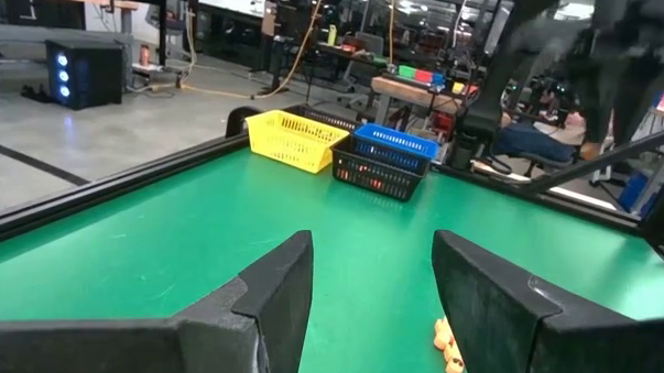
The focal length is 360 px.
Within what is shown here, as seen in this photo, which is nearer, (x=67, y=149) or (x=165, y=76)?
(x=67, y=149)

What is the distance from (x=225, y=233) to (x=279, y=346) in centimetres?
35.9

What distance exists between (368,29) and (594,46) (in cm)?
397.8

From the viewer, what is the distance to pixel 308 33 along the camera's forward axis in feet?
12.302

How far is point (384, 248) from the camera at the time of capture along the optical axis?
45.4cm

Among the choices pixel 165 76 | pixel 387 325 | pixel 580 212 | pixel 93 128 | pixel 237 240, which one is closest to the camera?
pixel 387 325

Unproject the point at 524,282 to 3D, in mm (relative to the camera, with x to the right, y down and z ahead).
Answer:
(39, 19, 70)

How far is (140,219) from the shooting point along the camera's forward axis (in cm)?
39.9

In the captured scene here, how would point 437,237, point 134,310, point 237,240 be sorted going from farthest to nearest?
point 237,240 > point 134,310 > point 437,237

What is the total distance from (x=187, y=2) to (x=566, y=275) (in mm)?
4925

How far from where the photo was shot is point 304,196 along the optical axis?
0.536 meters

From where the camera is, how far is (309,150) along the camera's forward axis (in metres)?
0.606

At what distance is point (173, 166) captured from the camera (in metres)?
0.503

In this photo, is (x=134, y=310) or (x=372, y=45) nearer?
(x=134, y=310)

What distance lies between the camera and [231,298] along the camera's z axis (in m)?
0.066

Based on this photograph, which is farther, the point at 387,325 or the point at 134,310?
the point at 387,325

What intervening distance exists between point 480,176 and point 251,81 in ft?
16.012

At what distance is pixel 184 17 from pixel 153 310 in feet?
16.586

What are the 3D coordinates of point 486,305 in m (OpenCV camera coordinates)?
(0.032, 0.025, 0.074)

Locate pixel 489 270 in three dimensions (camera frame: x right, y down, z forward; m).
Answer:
(0.034, 0.018, 0.076)

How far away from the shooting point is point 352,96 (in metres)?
4.833

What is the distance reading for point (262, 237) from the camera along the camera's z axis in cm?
42.0

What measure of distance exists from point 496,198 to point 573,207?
0.152 metres
